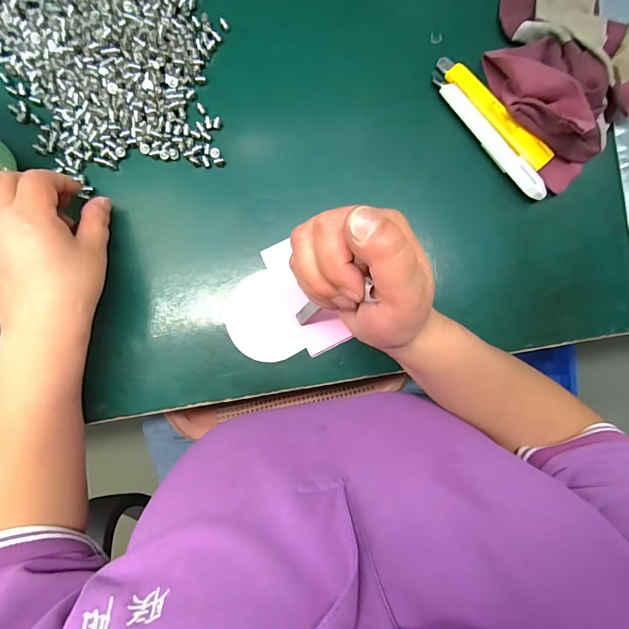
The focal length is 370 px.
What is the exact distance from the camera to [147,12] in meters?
0.31

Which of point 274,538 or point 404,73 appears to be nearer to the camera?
point 274,538

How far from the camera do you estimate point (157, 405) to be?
1.019 ft

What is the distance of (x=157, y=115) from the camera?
0.31 meters

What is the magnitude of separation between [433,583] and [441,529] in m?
0.03

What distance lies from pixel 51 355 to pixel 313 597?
0.22 metres

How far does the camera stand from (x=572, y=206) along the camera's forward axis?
0.32 metres

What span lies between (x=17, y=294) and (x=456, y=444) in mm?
303

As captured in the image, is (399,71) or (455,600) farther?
(399,71)

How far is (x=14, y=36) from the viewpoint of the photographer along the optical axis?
317 millimetres

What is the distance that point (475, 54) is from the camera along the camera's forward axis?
1.063 ft

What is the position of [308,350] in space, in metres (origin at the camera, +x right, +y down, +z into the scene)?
(-0.005, 0.030, 0.309)

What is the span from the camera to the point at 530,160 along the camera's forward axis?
316mm

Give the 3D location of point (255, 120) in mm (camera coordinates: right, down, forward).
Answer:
(-52, -171, 325)

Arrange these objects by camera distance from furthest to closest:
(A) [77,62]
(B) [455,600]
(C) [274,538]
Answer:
(A) [77,62], (C) [274,538], (B) [455,600]

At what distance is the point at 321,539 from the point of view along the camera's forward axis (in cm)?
19.5

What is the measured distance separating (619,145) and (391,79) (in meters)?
0.21

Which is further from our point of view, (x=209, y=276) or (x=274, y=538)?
(x=209, y=276)

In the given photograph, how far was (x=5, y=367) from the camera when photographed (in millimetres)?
245

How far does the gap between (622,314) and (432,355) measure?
8.47 inches

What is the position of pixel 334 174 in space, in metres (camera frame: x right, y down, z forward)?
(0.017, -0.125, 0.328)

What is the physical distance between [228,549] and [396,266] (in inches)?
6.71

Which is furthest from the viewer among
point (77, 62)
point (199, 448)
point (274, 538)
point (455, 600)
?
point (77, 62)
